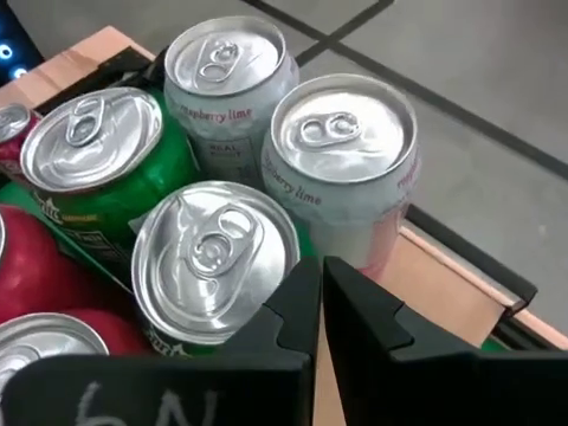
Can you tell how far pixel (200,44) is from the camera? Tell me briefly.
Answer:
That's 17.3 cm.
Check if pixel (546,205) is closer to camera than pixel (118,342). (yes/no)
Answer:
no
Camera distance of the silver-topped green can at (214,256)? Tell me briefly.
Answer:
Close to 11.6 cm.
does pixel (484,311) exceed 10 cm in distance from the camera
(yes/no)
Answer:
yes
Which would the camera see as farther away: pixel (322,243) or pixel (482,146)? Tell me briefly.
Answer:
Pixel (482,146) lies farther out.
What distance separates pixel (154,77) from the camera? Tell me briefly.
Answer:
Close to 54.3 cm.
